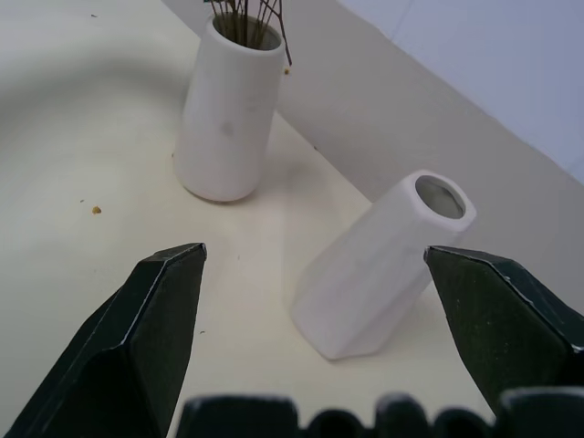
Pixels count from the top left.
The scene depth at the spot at pixel (253,246) is 33 centimeters.
The scene depth at the spot at pixel (245,225) is 34 centimeters.
The scene depth at the spot at pixel (420,240) is 19 centimeters.
The scene depth at the spot at pixel (573,318) is 6 centimeters.
The scene depth at the spot at pixel (141,326) is 6 centimeters.
The scene depth at the spot at pixel (459,214) is 20 centimeters.
The camera is separated from the spot at pixel (320,274) by 25 centimeters.
